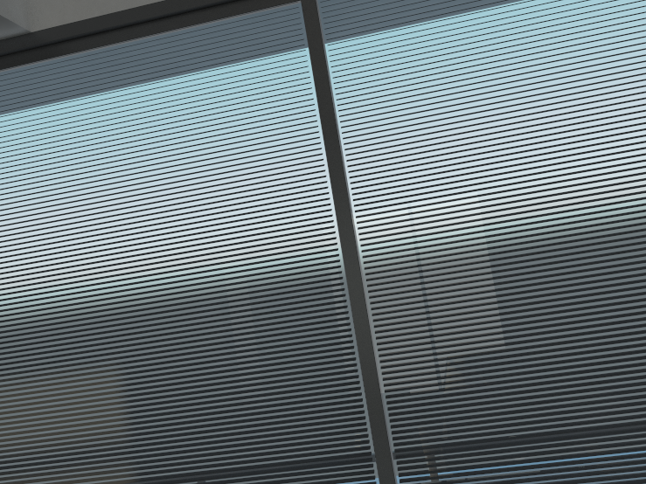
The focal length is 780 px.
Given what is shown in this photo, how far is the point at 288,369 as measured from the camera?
2532mm

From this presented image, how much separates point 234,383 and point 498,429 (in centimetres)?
84

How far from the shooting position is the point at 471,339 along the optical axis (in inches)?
95.0

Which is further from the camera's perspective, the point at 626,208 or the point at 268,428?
the point at 268,428

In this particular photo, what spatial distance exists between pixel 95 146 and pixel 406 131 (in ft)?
3.55

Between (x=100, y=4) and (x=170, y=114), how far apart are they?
18.4 inches

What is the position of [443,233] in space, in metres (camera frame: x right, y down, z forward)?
(0.38, -0.03, 2.44)

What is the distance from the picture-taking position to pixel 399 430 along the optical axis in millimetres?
2441

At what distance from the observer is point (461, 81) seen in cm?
244

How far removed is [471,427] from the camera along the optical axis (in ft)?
7.89

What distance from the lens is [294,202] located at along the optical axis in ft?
8.36

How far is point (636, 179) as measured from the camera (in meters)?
2.35

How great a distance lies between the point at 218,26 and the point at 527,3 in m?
1.01

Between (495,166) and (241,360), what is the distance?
3.36 ft

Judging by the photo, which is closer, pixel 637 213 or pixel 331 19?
pixel 637 213

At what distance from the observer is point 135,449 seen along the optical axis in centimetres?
261

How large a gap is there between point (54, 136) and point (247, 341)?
98cm

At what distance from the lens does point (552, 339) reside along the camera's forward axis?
7.76ft

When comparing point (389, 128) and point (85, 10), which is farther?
point (85, 10)

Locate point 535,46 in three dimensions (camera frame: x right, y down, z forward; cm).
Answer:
(66, -61, 241)

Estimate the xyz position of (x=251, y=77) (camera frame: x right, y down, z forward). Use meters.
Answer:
(-0.24, -0.55, 2.59)
